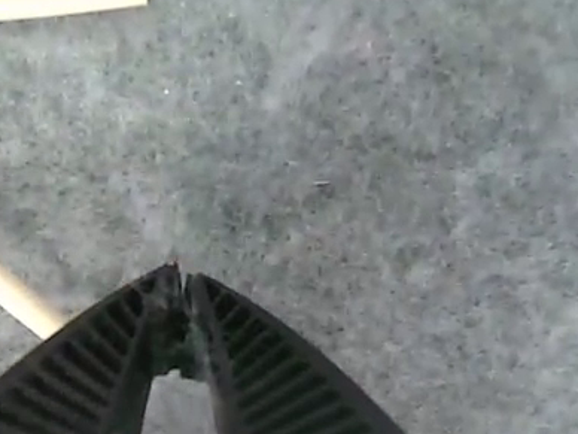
**How far is point (x=158, y=203) to point (x=236, y=94)?
Options: 2.1 inches | 0.6 inches | 3.9 inches | 1.1 inches**
1.1 inches

**Please estimate how far point (x=218, y=352) lies from point (x=505, y=261).
Options: 2.9 inches | 1.5 inches**
2.9 inches

**Between point (x=146, y=51) and point (x=562, y=302), what's the distance?
Options: 4.1 inches | 1.0 inches | 2.0 inches | 8.6 inches**
4.1 inches

**At what distance from the camera does point (x=505, y=261) appear?
Options: 5.9 inches | 21.8 inches | 11.4 inches**
5.9 inches

